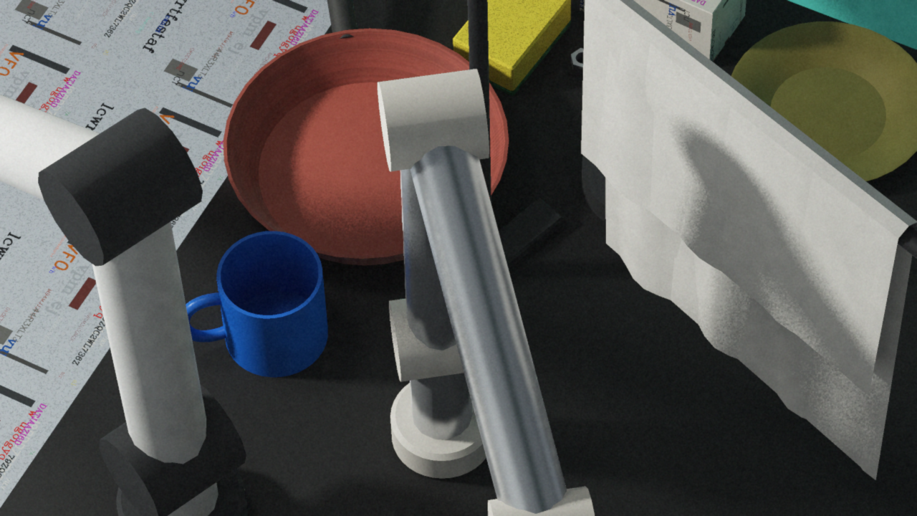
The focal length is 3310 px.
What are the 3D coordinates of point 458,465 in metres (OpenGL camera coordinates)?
(0.000, -0.164, -2.627)

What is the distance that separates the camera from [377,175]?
2809 millimetres

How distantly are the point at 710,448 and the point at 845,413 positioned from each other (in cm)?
23.0

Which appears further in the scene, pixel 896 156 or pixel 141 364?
pixel 896 156

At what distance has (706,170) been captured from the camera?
2.327m

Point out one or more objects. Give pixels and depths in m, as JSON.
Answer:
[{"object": "pan", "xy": [334, 138], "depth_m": 2.833}]

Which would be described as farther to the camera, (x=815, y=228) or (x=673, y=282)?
(x=673, y=282)

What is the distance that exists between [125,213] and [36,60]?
1499mm

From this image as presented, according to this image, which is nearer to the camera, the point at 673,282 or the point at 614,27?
the point at 614,27

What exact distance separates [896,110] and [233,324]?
1.997ft

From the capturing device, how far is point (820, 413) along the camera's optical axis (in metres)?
2.476

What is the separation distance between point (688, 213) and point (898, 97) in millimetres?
511

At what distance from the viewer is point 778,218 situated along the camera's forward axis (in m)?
2.290

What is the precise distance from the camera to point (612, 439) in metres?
2.662

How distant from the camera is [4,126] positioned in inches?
93.45

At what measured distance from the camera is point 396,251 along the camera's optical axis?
2.715 metres

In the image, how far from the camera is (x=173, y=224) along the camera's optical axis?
3.569 meters

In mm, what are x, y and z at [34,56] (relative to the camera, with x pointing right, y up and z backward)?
(-474, 225, -3703)
